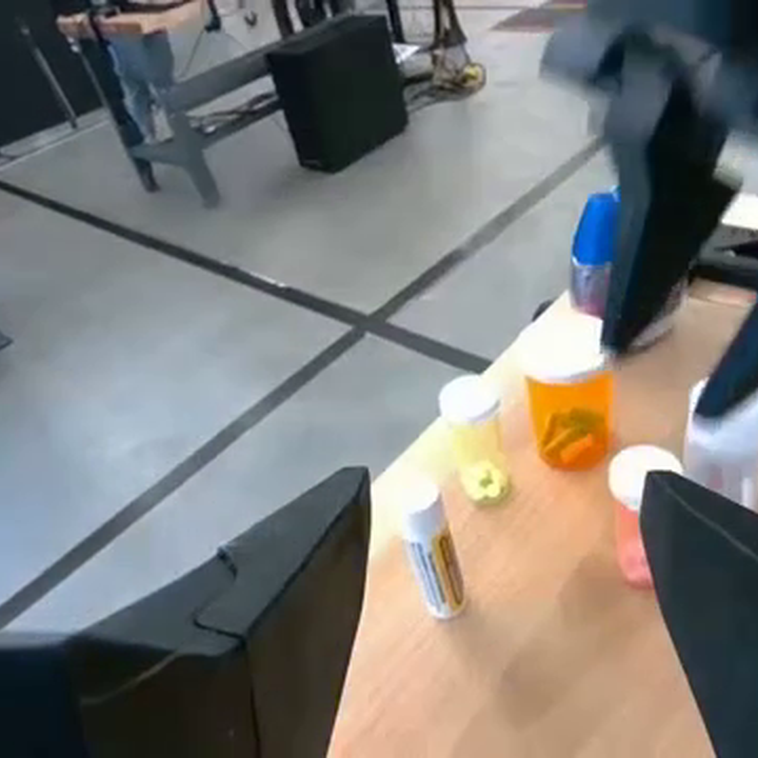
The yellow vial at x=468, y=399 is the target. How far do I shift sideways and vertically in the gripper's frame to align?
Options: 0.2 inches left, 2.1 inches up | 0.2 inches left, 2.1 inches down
0.2 inches left, 2.1 inches down
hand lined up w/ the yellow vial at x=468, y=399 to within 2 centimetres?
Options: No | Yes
No
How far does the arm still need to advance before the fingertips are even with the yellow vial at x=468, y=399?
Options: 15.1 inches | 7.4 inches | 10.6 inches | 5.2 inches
7.4 inches
